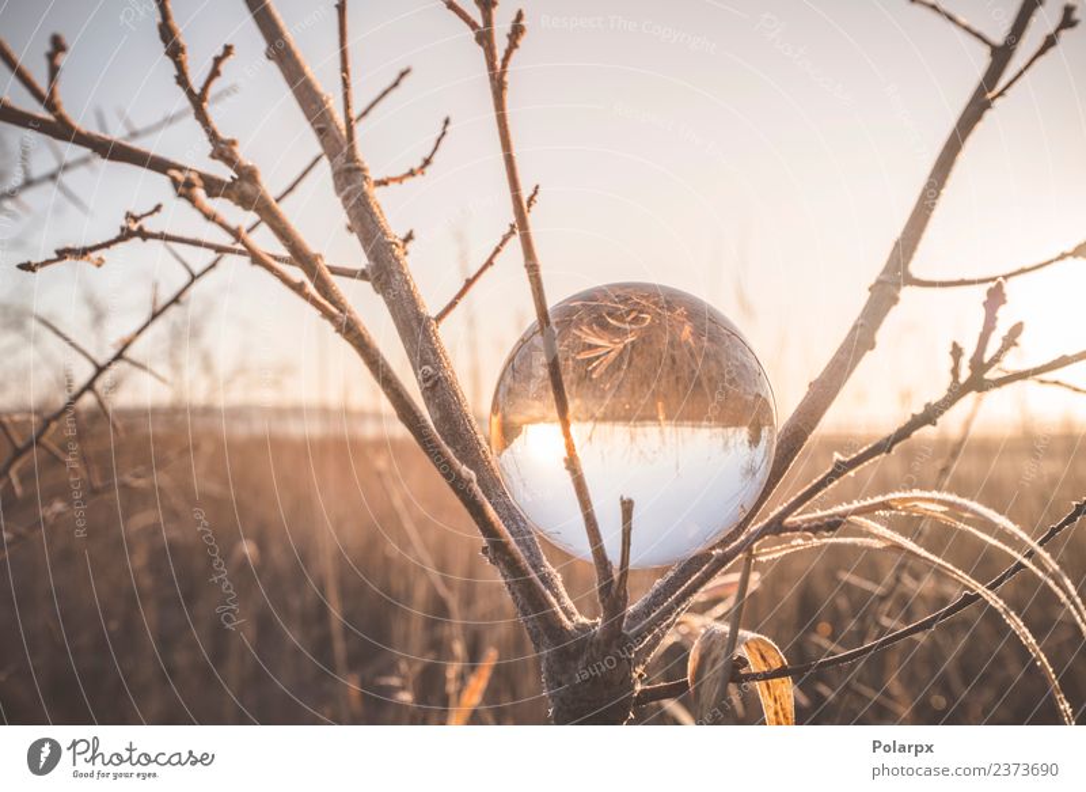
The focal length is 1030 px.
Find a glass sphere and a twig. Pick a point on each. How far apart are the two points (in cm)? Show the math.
Glass sphere: pixel (637, 421), depth ≈ 29.3 cm
Twig: pixel (166, 237), depth ≈ 27.2 cm
Difference in the image plane ≈ 13.6 cm
Depth difference = 29.3 - 27.2 = 2.1 cm
Distance = sqrt(difference in the image plane^2 + depth difference^2) = sqrt(13.6^2 + 2.1^2) = 13.8 cm
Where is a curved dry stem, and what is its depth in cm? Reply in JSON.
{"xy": [986, 595], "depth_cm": 28.9}
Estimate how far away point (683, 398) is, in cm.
29.0
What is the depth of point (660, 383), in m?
0.29
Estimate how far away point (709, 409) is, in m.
0.29
